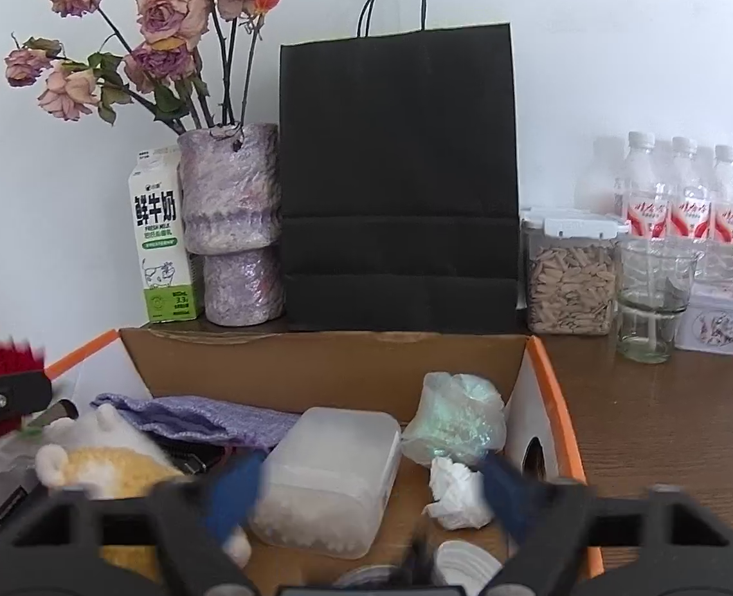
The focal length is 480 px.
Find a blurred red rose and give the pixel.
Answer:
[5,358]

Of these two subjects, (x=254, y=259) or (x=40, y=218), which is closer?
(x=254, y=259)

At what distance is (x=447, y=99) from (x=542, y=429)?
0.352 metres

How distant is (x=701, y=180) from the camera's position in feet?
1.532

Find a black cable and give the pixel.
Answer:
(416, 561)

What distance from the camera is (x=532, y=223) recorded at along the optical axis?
46.3 cm

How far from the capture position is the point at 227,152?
1.674ft

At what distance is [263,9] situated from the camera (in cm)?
36.5

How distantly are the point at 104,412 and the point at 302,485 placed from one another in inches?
4.20

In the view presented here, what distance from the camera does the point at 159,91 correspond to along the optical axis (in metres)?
0.506

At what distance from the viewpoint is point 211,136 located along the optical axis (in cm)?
49.8

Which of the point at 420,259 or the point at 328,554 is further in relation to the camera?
the point at 420,259

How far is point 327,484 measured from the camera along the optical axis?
0.706ft

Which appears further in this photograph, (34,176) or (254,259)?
(34,176)

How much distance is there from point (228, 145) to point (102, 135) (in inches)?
13.52

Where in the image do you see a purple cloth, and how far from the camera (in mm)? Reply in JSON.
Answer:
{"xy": [204, 419], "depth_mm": 230}

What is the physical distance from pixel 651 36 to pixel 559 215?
288 millimetres

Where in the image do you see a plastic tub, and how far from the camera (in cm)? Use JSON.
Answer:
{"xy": [326, 477], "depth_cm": 21.8}

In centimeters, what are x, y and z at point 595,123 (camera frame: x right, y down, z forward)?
(27.9, -22.1, 51.4)

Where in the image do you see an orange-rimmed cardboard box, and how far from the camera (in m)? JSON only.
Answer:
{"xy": [333, 368], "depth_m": 0.336}

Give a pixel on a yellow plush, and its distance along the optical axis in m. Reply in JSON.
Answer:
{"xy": [114, 468], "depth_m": 0.141}

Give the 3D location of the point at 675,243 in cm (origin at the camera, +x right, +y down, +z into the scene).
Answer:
(36.6, -7.3, 48.2)

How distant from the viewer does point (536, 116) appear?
531 mm
